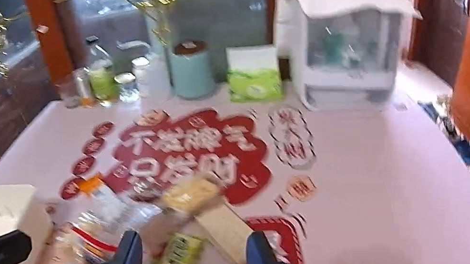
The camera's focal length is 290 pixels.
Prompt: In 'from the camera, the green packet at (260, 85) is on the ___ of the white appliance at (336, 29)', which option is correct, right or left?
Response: left

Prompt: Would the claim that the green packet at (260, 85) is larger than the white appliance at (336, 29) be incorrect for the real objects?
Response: yes

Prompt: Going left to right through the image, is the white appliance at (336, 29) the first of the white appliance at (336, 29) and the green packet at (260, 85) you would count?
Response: no

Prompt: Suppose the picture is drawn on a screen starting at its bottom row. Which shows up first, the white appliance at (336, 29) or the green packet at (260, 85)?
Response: the green packet

